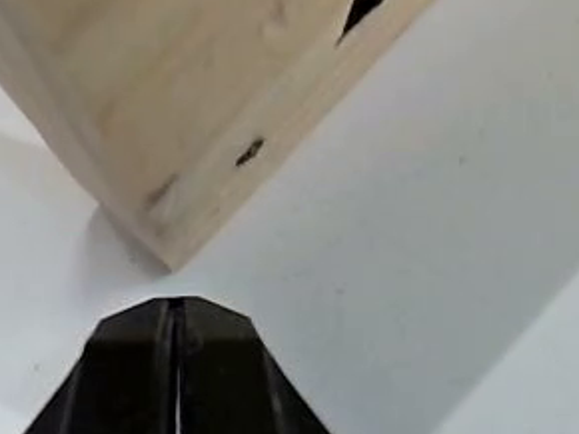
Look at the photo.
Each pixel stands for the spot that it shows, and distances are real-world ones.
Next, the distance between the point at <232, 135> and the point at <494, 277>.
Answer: 48 millimetres
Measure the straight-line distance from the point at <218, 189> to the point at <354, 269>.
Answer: 27 millimetres
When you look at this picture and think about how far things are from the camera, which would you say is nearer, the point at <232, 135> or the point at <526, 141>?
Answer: the point at <232, 135>
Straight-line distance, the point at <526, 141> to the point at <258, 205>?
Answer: 46 millimetres
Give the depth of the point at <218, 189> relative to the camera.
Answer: 99 millimetres
